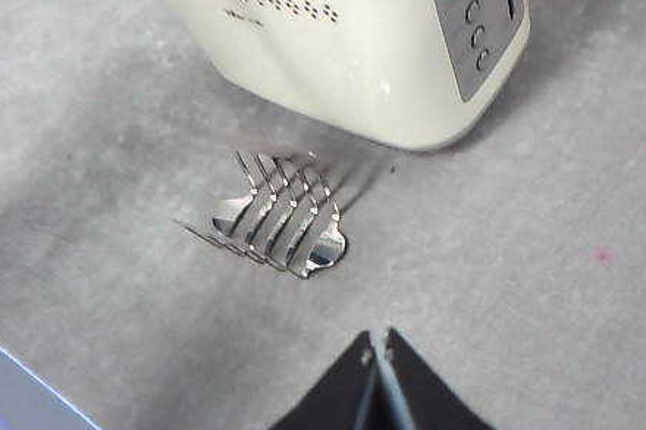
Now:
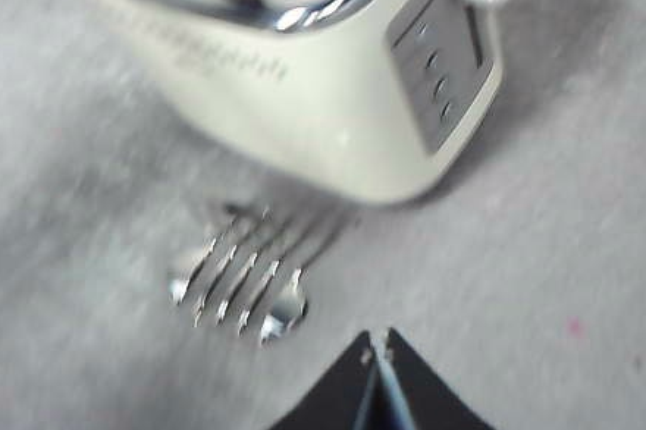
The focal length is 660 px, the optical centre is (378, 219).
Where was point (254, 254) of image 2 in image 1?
[294, 201]
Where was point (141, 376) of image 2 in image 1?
[191, 311]
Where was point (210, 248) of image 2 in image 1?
[251, 197]
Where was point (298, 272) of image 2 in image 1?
[337, 215]
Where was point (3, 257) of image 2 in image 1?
[51, 208]
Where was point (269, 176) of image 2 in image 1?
[305, 128]
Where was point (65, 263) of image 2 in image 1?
[112, 212]
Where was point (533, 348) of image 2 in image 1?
[564, 276]
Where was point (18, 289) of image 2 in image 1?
[67, 237]
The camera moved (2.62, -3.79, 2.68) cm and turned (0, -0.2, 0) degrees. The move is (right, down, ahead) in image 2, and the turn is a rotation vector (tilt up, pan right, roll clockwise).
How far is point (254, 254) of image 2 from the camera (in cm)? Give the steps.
Match in image 1: (294, 201)
Lens distortion: small
With the camera's turn undone = (294, 201) rotated by (0, 0.2, 0) degrees = (296, 201)
Disparity in y = 201 - 254 = -53 px
Pixels from centre = 201 - 219 = -18 px
Depth = (focal length × move down - pixels from centre × move ahead) / disparity = (660 × (-3.79) - (-18) × 2.68) / (-53) = (-2501.4 - (-48.24)) / (-53) = -2453.16 / (-53) = 46.3 cm
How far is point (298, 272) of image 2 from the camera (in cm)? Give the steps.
Match in image 1: (337, 215)
Lens distortion: small
With the camera's turn undone = (337, 215) rotated by (0, 0.2, 0) degrees = (339, 215)
Disparity in y = 215 - 272 = -57 px
Pixels from centre = 215 - 219 = -4 px
Depth = (focal length × move down - pixels from centre × move ahead) / disparity = (660 × (-3.79) - (-4) × 2.68) / (-57) = (-2501.4 - (-10.72)) / (-57) = -2490.68 / (-57) = 43.7 cm
